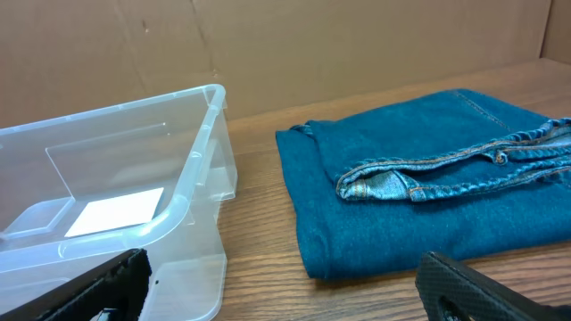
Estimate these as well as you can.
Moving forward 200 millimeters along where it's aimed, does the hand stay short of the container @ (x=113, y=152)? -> Yes.
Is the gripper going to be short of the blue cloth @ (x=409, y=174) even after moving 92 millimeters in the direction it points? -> Yes.
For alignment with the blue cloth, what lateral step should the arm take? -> Right 125 millimeters.
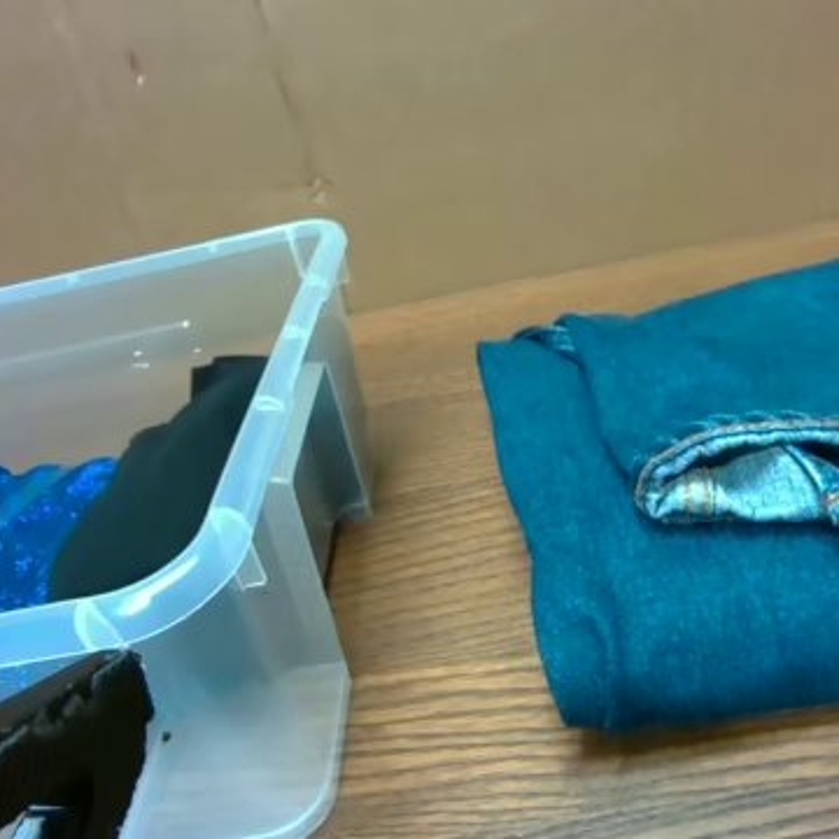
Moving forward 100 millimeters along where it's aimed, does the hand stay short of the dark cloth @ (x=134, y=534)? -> Yes.
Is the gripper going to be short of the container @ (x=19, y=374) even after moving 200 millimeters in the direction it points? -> Yes.
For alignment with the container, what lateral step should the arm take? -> Left 273 millimeters.
